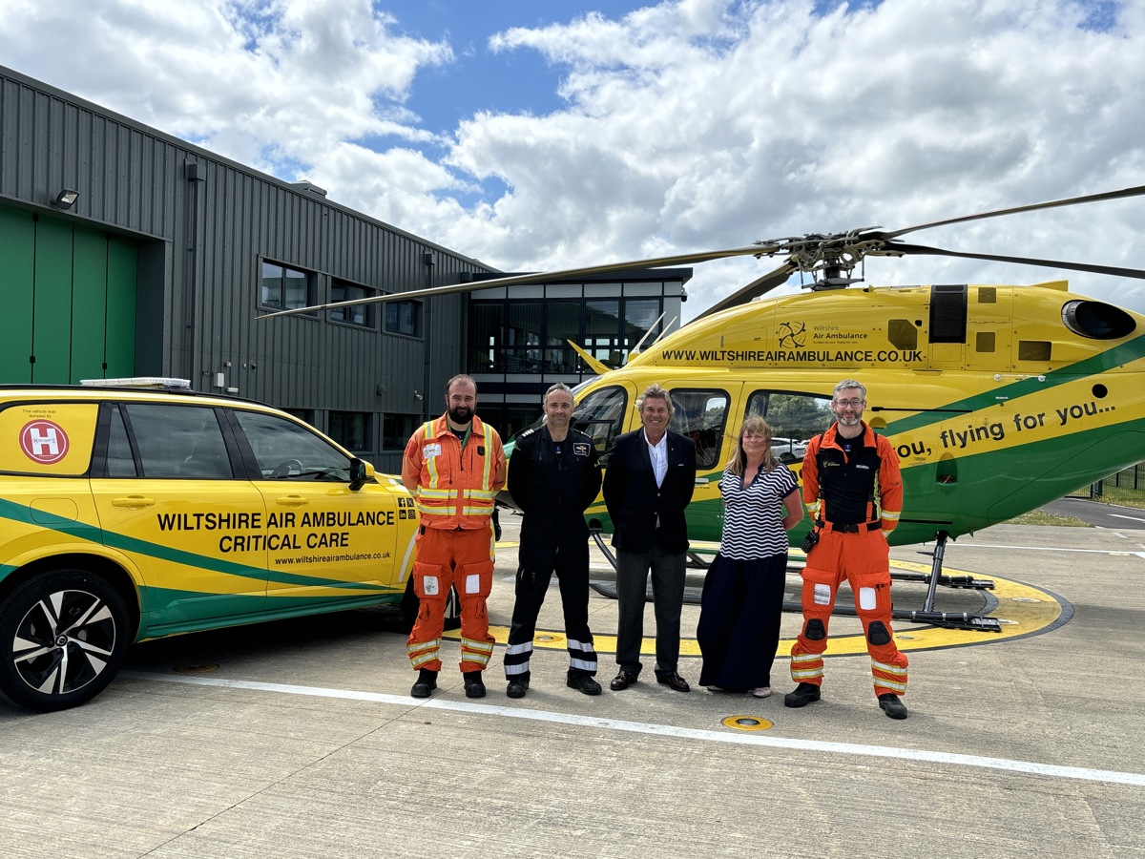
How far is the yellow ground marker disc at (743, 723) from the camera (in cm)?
460.5
